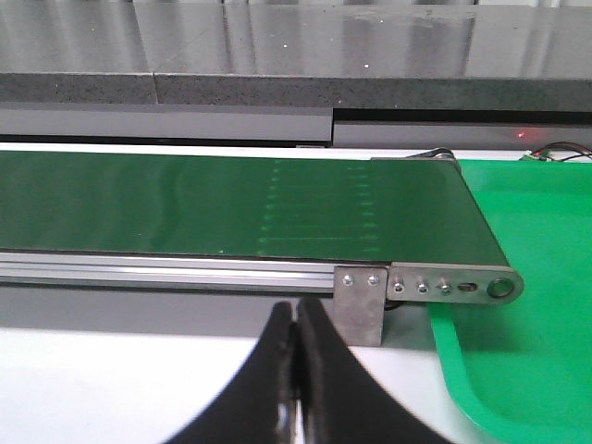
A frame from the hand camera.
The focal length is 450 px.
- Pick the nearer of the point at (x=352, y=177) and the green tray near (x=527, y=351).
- The green tray near (x=527, y=351).
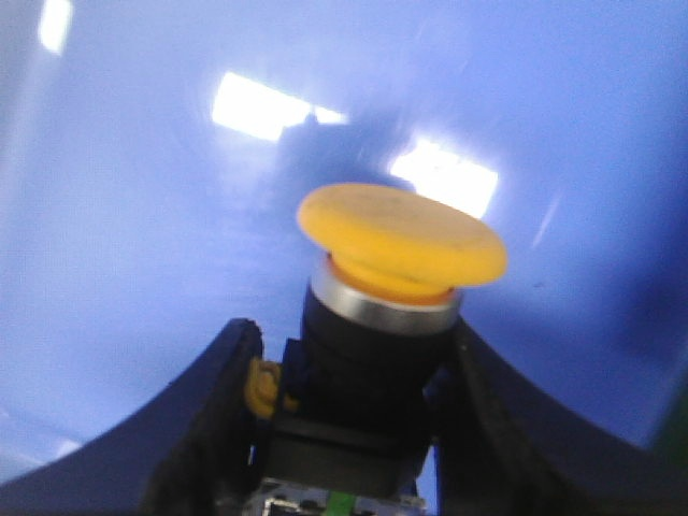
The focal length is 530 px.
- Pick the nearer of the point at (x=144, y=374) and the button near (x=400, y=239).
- The button near (x=400, y=239).
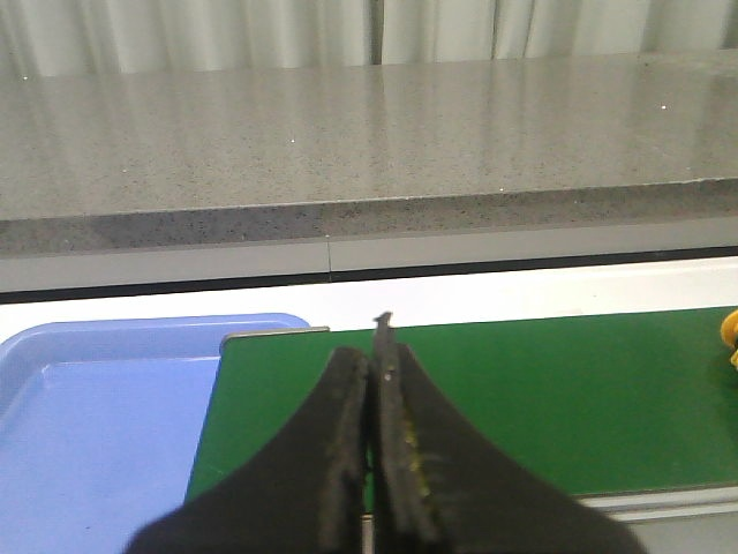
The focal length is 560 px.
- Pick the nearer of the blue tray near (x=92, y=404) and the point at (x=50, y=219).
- The blue tray near (x=92, y=404).
